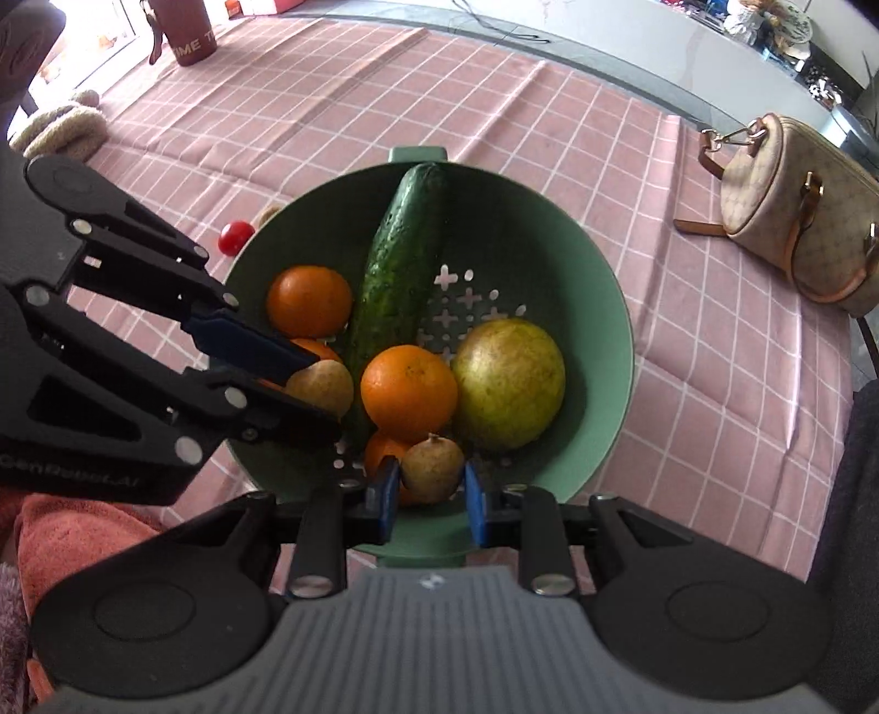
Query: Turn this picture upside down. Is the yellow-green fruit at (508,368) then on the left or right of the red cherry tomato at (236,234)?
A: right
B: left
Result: B
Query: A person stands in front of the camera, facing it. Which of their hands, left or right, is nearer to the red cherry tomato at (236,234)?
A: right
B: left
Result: A
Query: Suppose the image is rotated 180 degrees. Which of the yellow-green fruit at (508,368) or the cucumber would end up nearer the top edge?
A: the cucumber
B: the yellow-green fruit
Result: B
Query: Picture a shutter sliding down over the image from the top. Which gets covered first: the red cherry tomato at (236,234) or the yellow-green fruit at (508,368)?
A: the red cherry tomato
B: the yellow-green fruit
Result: A
